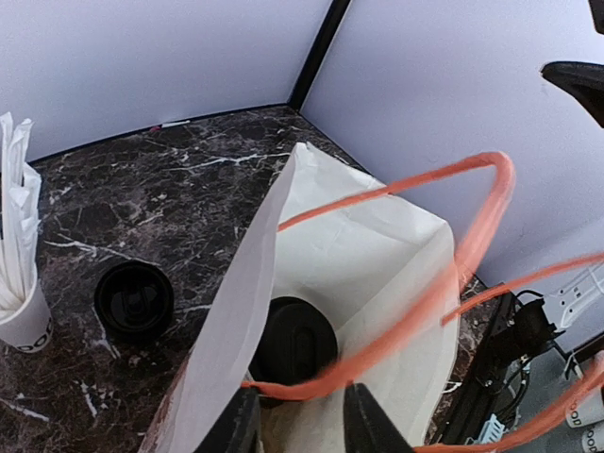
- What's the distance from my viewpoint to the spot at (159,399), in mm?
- 291 mm
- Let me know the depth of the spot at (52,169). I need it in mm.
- 419 mm
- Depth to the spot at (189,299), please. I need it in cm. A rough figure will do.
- 38 cm
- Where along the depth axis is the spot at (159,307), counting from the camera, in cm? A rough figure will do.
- 33 cm
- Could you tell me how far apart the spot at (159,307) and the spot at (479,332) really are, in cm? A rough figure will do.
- 55 cm
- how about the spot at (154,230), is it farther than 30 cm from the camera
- yes
